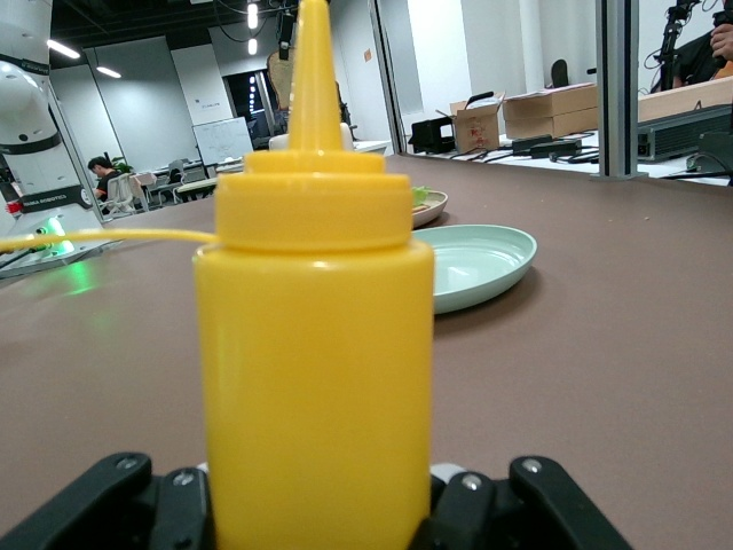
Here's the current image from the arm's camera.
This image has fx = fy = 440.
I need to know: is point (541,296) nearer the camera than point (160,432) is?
No

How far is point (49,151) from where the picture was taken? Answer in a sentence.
I'd estimate 36.5 inches.

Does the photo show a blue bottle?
No

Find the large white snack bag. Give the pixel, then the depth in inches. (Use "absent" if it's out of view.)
absent

